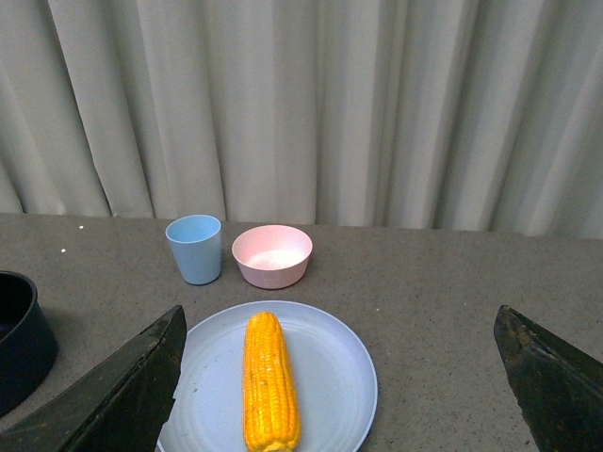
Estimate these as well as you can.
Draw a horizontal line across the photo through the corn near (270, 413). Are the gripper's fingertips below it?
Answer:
no
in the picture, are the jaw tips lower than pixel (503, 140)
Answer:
yes
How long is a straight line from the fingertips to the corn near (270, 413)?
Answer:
about 0.267 m
